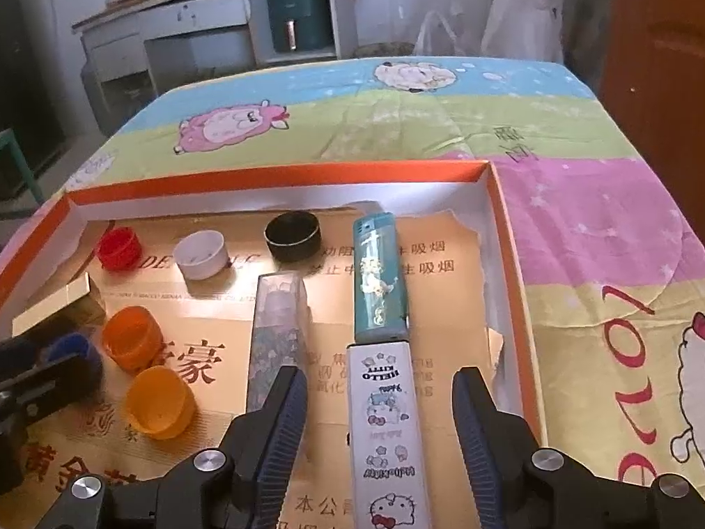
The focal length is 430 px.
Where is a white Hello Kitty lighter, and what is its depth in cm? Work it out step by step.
Position in the image: (389, 448)
Opposite edges: (349, 447), (422, 442)
Apparent size = √((422 − 349)² + (447 − 442)²) = 73 px
True size ≈ 2.4 cm
Depth = focal length × true size / apparent size = 430 × 2.4 / 73 = 14.1 cm
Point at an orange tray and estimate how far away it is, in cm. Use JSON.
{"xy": [506, 235], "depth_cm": 18.5}
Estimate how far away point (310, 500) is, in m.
0.134
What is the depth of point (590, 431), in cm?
14.4
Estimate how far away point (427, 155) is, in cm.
30.0
